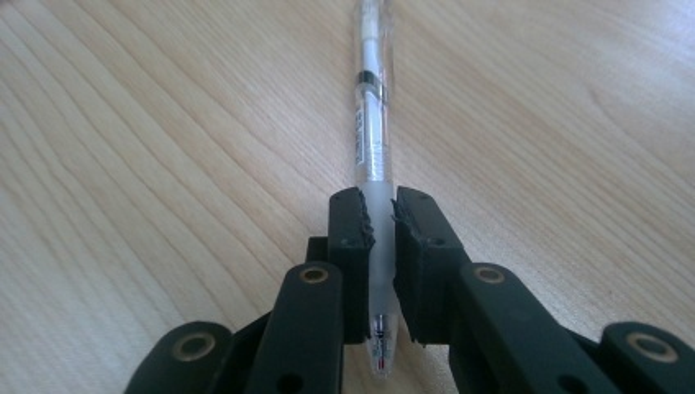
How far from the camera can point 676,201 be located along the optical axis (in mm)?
117

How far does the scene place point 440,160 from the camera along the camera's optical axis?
0.411 ft

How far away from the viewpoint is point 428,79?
13.7 centimetres

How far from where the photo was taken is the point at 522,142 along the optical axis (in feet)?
0.41

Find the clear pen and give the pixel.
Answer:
[372,138]

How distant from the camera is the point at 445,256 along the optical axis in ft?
0.23

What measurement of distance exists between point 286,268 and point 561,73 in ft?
0.41

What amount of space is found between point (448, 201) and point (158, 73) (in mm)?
125

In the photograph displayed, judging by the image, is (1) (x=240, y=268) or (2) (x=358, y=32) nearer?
(1) (x=240, y=268)

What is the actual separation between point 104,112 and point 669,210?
0.673ft

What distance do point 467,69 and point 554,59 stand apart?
3.5 centimetres

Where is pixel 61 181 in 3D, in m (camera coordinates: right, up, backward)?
(-0.104, 0.005, -0.128)

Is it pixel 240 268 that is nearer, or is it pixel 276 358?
pixel 276 358

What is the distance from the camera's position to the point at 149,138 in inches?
5.24

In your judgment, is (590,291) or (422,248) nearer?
(422,248)

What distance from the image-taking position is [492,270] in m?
0.07

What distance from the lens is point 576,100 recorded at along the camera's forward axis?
0.432ft

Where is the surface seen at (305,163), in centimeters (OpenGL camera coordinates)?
(-1.5, 1.2, -12.7)
